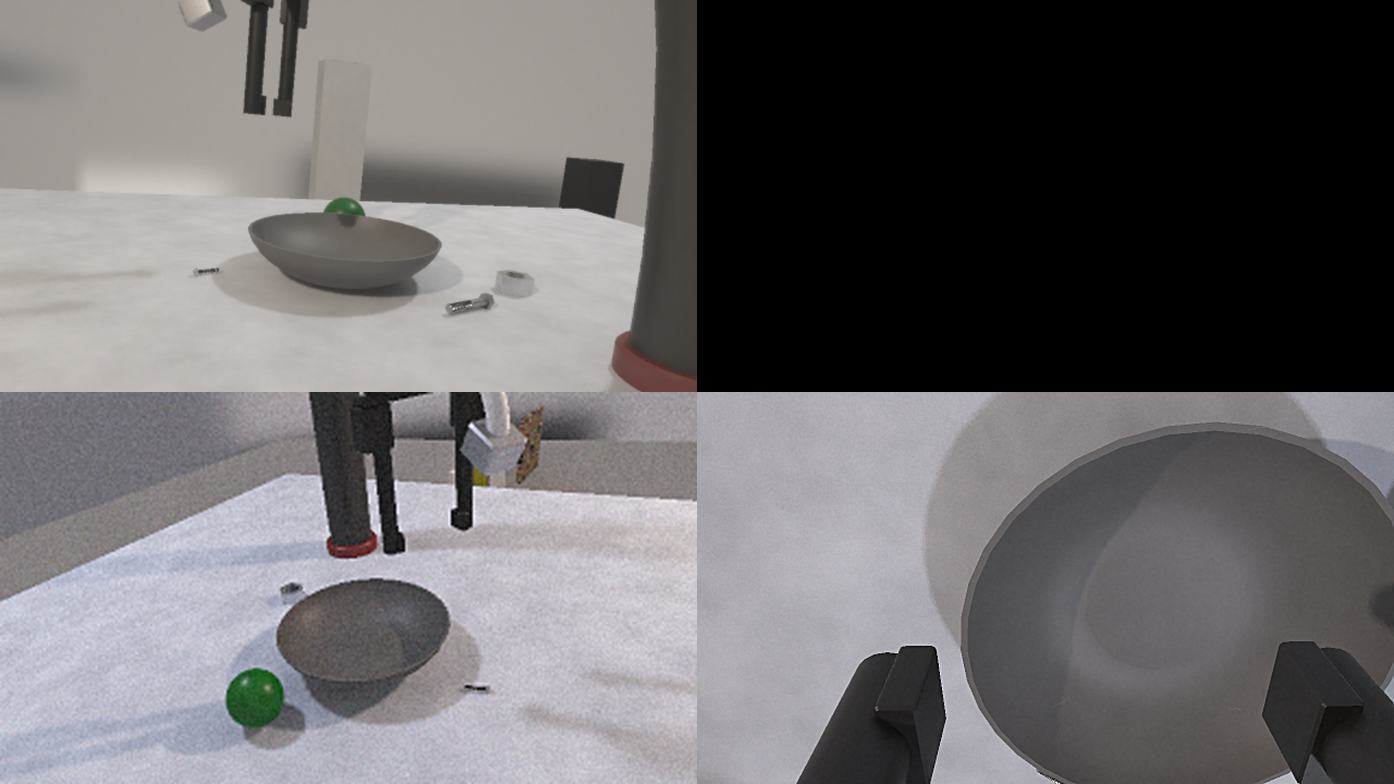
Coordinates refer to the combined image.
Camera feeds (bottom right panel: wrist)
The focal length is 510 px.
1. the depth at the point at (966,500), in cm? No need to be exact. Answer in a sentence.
The point at (966,500) sits 24cm from the camera.
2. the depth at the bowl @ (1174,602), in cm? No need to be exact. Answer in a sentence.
The bowl @ (1174,602) sits 26cm from the camera.
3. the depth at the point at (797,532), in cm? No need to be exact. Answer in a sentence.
The point at (797,532) sits 25cm from the camera.
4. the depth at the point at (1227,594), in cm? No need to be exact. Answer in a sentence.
The point at (1227,594) sits 26cm from the camera.
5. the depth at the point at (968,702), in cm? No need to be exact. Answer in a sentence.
The point at (968,702) sits 30cm from the camera.
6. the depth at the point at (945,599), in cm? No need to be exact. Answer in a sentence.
The point at (945,599) sits 26cm from the camera.
